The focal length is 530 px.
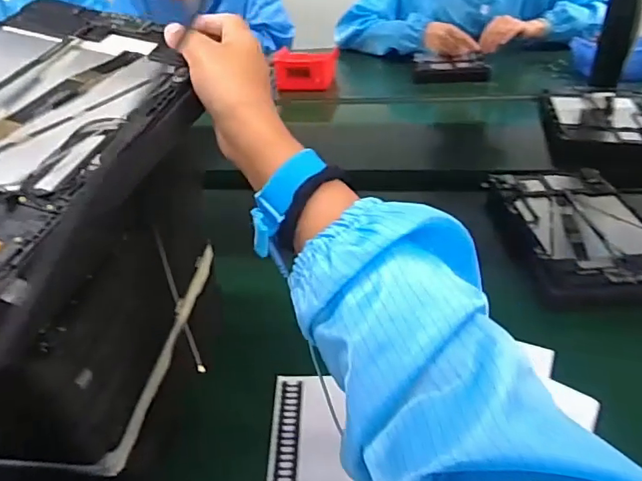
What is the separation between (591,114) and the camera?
3.064 ft

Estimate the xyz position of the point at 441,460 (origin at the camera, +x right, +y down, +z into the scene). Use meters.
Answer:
(0.048, 0.088, 0.216)

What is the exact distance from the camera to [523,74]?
1.182m

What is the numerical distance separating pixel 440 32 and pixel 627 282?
29.49 inches

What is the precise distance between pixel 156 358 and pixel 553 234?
0.486 meters

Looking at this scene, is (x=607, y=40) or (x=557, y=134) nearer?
(x=557, y=134)

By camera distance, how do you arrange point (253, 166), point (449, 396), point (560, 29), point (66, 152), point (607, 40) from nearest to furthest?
1. point (449, 396)
2. point (66, 152)
3. point (253, 166)
4. point (607, 40)
5. point (560, 29)

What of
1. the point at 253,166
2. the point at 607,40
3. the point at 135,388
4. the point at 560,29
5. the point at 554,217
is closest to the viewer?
the point at 253,166

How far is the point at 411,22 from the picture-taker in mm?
1202

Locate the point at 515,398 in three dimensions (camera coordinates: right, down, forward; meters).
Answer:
(0.081, 0.066, 0.228)

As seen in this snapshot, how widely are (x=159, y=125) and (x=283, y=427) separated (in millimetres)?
284

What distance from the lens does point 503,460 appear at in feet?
0.683

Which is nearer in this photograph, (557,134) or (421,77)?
(557,134)

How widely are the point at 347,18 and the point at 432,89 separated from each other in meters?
0.287

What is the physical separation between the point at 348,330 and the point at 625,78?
1.124 metres

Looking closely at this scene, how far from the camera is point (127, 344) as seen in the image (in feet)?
1.150

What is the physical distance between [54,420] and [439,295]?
0.739 ft

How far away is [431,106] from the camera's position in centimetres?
149.1

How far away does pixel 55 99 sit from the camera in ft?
0.959

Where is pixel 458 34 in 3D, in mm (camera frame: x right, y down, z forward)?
(295, -444, 1154)

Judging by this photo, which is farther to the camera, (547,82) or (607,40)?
(547,82)

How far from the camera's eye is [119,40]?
1.130ft

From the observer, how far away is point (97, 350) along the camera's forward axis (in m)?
0.308
